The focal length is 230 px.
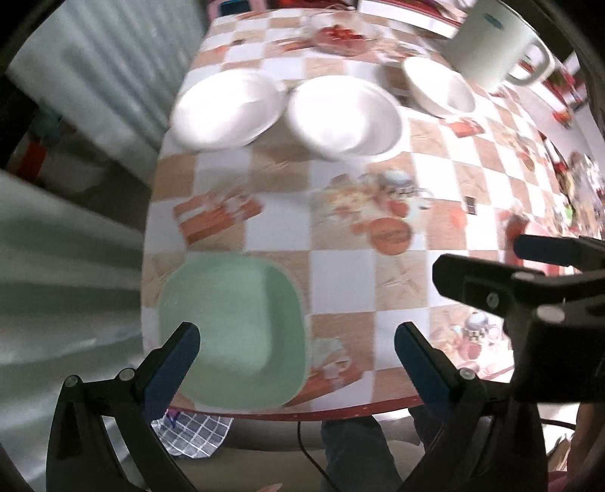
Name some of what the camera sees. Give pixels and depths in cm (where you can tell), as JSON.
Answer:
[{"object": "white jug", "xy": [495, 38]}, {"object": "pale green square plate", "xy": [235, 333], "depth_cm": 21.3}, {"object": "table", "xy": [340, 242], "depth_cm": 23.3}]

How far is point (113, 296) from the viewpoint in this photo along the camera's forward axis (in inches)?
18.59

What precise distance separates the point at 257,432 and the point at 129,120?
1144 mm

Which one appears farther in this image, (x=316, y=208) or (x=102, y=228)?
(x=102, y=228)

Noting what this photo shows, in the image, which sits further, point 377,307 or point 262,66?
point 262,66

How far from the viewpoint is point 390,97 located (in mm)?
208

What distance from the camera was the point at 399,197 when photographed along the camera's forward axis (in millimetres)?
238

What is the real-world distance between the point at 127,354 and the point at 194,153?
60.7cm

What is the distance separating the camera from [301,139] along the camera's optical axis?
199 mm

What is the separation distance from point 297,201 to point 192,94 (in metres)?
0.190

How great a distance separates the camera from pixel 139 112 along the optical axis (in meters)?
0.501

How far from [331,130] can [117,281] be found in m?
0.633

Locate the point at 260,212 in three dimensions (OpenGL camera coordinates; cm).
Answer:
(-3.8, 4.5, -23.6)

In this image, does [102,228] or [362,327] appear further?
[102,228]

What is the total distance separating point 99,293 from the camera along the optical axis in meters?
0.419

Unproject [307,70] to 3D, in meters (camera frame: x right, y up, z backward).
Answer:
(0.016, 0.278, -0.266)

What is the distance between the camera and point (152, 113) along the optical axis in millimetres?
575

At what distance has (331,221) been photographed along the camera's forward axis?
23.6cm
